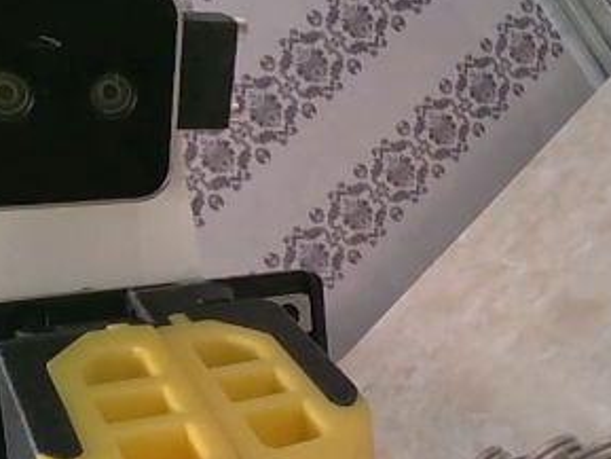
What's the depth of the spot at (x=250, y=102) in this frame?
761 mm
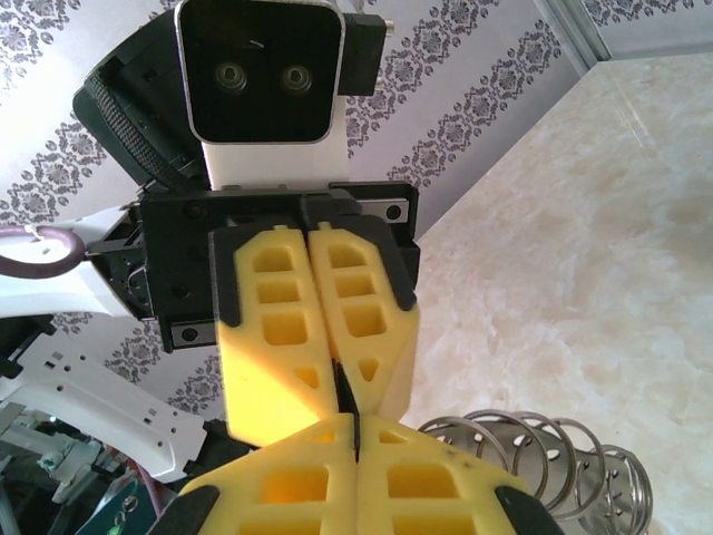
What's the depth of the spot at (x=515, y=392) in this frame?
406 mm
